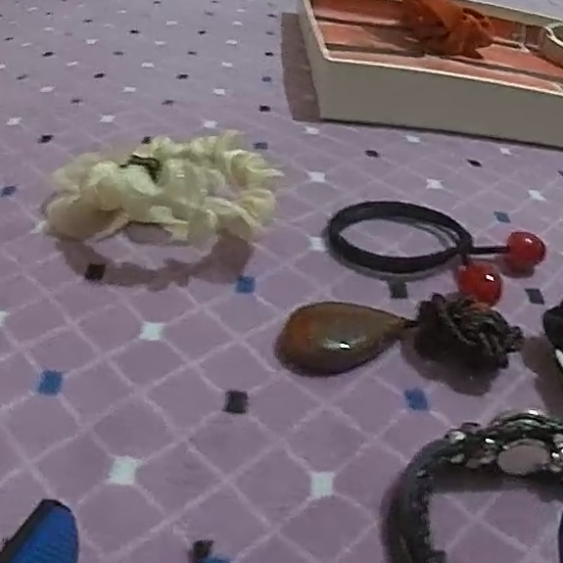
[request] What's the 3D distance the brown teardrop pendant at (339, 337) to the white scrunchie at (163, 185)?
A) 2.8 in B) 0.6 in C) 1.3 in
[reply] A
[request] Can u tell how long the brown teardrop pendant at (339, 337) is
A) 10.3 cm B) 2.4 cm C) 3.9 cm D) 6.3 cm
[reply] C
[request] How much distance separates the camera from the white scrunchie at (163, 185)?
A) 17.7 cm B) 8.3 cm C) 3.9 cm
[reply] A
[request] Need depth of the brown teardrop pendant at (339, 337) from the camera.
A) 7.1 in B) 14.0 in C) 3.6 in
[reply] A
